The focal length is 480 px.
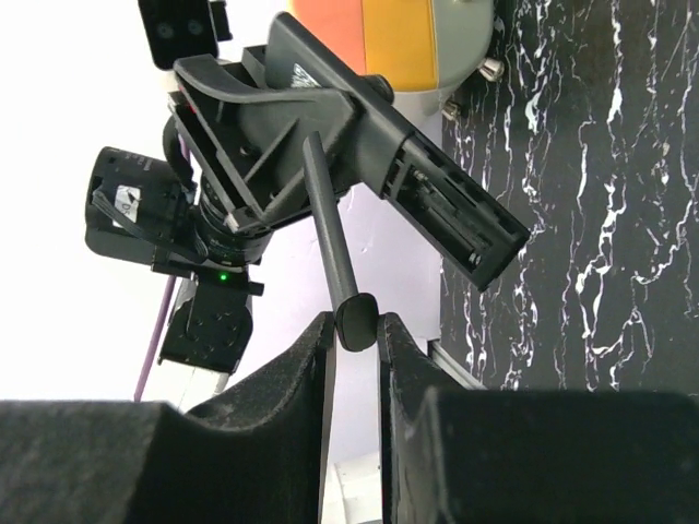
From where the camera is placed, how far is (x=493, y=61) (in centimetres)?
54.7

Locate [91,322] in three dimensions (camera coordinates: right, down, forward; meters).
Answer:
(-0.381, 0.090, 0.722)

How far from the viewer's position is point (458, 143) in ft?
2.269

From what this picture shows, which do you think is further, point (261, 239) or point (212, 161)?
point (261, 239)

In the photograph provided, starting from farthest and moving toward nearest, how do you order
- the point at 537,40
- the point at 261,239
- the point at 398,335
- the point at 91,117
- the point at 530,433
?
the point at 91,117
the point at 537,40
the point at 261,239
the point at 398,335
the point at 530,433

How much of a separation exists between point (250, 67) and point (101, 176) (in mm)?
117

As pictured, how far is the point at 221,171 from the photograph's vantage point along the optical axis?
262 mm

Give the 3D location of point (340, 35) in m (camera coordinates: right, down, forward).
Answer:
(-0.009, -0.238, 0.499)

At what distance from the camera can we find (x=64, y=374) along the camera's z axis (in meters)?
0.729

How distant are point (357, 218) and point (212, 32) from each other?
0.492 meters

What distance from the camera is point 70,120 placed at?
669mm

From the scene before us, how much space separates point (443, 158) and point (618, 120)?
283 millimetres

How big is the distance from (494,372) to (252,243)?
1.366ft

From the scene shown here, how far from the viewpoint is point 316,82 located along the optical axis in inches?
8.21

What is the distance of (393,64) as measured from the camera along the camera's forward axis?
0.507 metres

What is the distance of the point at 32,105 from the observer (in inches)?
25.90

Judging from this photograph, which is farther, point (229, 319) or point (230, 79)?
point (229, 319)

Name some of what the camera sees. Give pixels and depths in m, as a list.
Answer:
- thin black cover strip (327, 218): 0.169 m
- remote (398, 164): 0.191 m
